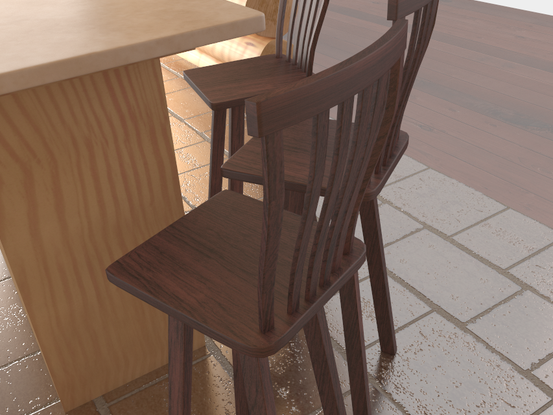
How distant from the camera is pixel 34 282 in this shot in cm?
165

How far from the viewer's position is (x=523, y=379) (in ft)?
6.46

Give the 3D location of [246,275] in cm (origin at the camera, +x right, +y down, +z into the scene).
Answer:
(-6, 14, 115)

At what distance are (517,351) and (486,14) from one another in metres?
4.56

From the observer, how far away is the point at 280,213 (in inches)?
32.2

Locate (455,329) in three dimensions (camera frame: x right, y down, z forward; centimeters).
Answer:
(67, 45, 218)

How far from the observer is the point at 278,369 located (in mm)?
2044

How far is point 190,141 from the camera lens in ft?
12.0

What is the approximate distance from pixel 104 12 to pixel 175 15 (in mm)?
202

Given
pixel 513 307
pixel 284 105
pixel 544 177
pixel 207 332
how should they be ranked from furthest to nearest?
pixel 544 177, pixel 513 307, pixel 207 332, pixel 284 105

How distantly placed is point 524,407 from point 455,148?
1822 mm

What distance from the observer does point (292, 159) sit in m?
1.56

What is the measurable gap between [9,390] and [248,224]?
4.23 ft

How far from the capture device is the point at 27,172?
4.92 feet

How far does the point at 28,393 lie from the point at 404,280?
1.51m

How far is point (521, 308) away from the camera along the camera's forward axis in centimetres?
225

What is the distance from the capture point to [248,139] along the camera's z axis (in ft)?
12.0

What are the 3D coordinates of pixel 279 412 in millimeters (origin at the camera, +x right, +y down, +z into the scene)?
(8, 671, 1895)

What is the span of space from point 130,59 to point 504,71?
3889 millimetres

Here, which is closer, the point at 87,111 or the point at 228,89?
the point at 87,111

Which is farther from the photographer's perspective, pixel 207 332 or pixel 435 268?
pixel 435 268

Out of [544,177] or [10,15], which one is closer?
[10,15]

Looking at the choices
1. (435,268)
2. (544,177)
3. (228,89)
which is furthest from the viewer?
(544,177)
